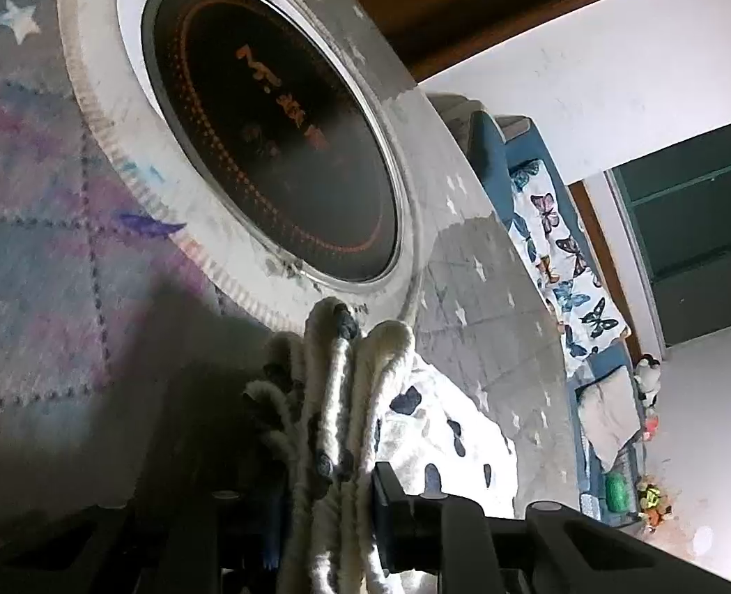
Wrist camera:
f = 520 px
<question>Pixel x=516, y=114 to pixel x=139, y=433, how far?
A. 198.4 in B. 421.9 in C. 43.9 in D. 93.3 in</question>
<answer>D. 93.3 in</answer>
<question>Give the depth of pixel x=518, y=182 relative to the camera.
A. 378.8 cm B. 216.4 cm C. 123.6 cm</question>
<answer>B. 216.4 cm</answer>
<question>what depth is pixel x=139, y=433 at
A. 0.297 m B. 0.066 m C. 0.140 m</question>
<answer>C. 0.140 m</answer>
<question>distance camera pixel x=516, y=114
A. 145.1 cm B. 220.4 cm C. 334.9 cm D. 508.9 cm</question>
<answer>B. 220.4 cm</answer>
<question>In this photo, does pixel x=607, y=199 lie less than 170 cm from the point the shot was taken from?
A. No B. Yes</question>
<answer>A. No</answer>
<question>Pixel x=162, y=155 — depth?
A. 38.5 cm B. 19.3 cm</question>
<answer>B. 19.3 cm</answer>
